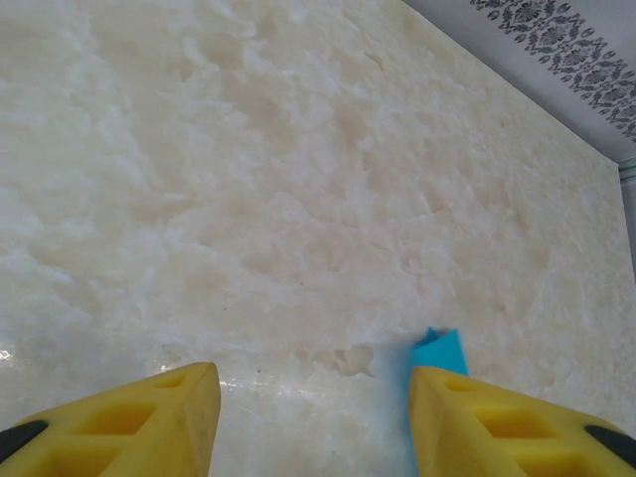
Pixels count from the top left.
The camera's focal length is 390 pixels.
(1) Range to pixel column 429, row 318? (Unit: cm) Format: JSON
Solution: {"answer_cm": 37.9}
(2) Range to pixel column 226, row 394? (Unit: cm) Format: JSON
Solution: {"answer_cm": 26.1}
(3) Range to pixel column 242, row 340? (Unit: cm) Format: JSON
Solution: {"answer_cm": 27.6}
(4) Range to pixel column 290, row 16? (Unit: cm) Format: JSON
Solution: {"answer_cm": 36.8}
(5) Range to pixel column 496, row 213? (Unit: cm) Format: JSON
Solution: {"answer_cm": 48.0}
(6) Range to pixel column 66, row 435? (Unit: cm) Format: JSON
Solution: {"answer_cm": 6.1}
